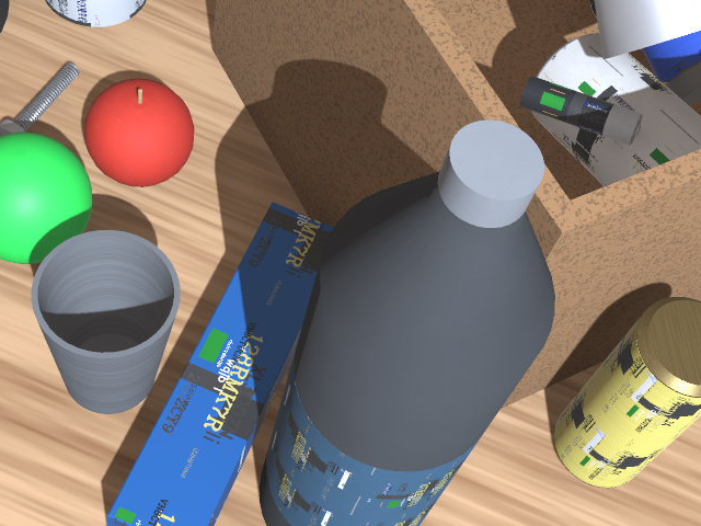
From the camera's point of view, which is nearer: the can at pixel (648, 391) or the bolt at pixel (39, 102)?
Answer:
the can
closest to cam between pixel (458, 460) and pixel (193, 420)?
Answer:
pixel (458, 460)
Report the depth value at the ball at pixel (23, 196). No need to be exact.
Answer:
60 cm
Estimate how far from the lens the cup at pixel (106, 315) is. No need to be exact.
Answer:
62 cm
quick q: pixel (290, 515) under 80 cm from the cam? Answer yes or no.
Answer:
yes
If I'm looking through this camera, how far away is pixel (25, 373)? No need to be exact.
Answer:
62 cm
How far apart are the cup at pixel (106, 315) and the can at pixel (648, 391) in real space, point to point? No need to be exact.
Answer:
29 cm
